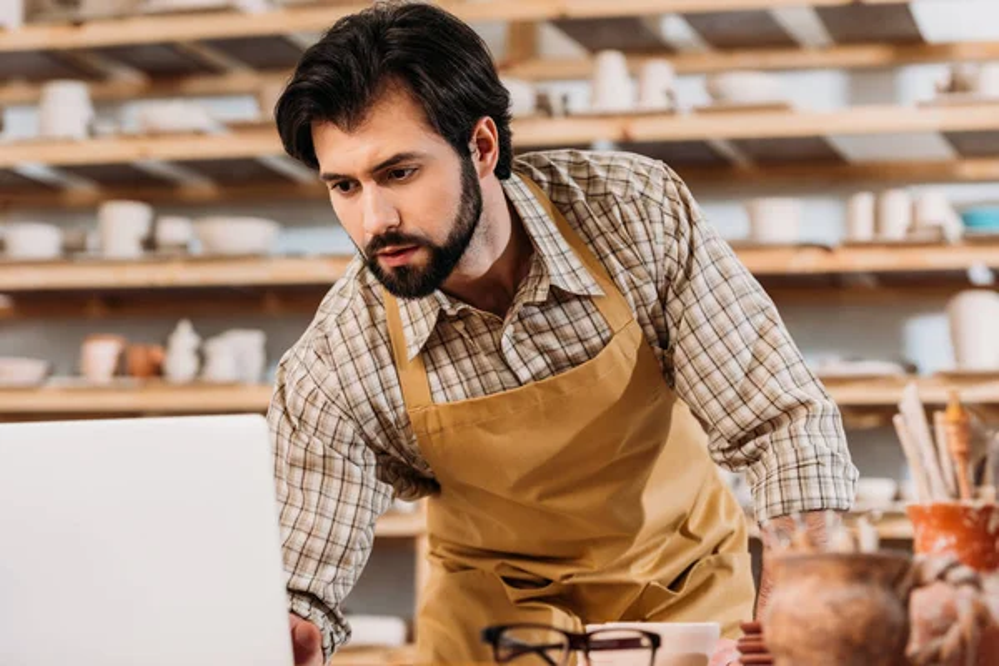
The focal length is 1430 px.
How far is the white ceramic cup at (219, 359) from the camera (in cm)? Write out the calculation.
Edge pixels: (219, 335), (219, 383)
Actual size across the view ≈ 12.6 cm
Size in the image = 383 - 335 = 48 px
Distance = focal length · actual size / size in the image = 1430 · 12.6 / 48 = 375.4 cm
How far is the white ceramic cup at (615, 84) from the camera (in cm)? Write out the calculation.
Edge pixels: (612, 50), (612, 112)
Actual size across the view ≈ 15.4 cm
Size in the image = 112 - 50 = 62 px
Distance = focal length · actual size / size in the image = 1430 · 15.4 / 62 = 355.2 cm
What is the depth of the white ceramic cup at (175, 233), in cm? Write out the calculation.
Edge pixels: (153, 233), (193, 233)
Actual size across the view ≈ 10.9 cm
Size in the image = 193 - 153 = 40 px
Distance = focal length · actual size / size in the image = 1430 · 10.9 / 40 = 389.7 cm
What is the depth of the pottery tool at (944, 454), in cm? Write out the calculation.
Edge pixels: (937, 411), (952, 498)
Actual size across the view ≈ 6.8 cm
Size in the image = √((952 - 937)² + (498 - 411)²) = 88 px
Distance = focal length · actual size / size in the image = 1430 · 6.8 / 88 = 110.5 cm
